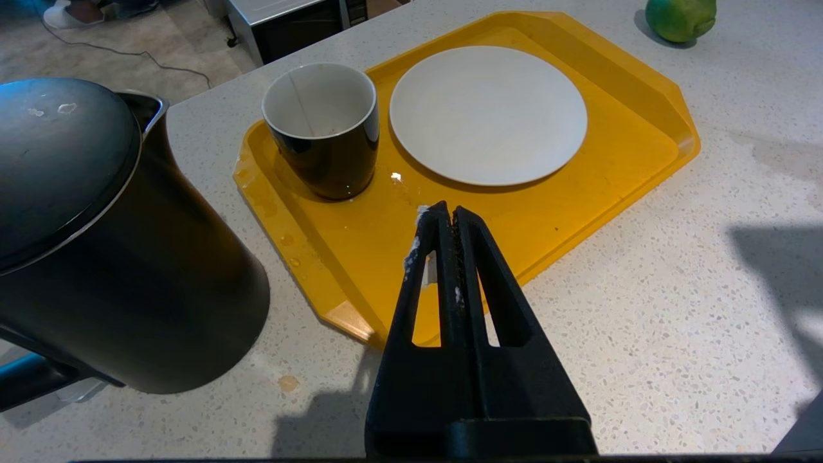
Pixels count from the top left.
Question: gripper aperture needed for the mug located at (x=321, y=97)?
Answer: I'd say 8.2 cm.

